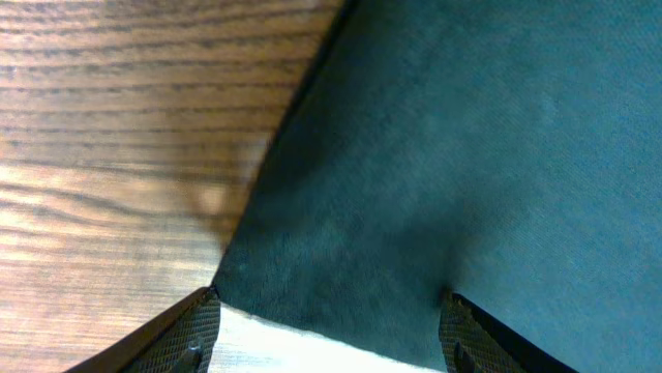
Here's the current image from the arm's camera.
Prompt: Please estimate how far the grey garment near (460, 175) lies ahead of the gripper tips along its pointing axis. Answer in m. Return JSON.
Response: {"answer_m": 0.013}

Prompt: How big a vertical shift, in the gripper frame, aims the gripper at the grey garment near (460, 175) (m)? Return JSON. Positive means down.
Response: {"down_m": -0.035}

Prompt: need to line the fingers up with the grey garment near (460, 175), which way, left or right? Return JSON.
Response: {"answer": "right"}

